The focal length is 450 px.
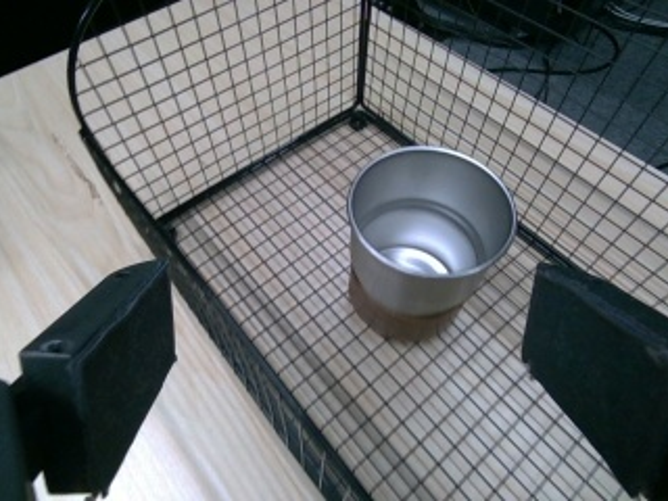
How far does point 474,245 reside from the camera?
0.257 metres

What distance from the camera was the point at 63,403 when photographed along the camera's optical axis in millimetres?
59

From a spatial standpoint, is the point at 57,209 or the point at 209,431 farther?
the point at 57,209

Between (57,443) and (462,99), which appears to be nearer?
(57,443)

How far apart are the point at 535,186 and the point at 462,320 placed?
0.125 meters

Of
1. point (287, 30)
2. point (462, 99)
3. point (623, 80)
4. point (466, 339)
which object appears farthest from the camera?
point (623, 80)

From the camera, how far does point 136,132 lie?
0.369 m

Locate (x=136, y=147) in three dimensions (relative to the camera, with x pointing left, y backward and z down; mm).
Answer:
(161, -358, -84)

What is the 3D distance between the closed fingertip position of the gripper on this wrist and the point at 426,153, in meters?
0.146

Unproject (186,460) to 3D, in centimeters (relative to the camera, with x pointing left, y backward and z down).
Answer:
(7.9, -23.6, 11.2)

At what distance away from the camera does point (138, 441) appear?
24.0 cm

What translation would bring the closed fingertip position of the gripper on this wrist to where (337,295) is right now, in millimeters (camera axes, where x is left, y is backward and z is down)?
(0, -177, 20)

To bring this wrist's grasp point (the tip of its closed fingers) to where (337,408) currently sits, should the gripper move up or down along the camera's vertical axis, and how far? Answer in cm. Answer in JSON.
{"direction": "down", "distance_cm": 7.9}

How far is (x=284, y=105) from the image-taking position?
1.270 ft

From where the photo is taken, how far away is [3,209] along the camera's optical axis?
1.060 ft

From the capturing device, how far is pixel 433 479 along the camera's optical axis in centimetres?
23.4

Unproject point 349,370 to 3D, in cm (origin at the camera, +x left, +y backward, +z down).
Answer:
(-0.9, -26.3, 6.9)

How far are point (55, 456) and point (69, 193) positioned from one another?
32.5 cm

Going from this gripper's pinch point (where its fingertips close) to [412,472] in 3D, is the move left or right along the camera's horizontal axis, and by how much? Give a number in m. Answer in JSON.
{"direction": "right", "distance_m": 0.039}

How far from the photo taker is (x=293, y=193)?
0.333m

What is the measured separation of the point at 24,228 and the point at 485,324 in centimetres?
32.5

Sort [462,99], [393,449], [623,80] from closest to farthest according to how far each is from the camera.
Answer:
[393,449] → [462,99] → [623,80]

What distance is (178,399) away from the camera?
253 mm

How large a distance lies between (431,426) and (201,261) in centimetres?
17.4

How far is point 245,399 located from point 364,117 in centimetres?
23.8

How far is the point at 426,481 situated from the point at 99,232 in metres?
0.265

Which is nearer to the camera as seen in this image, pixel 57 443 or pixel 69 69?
pixel 57 443
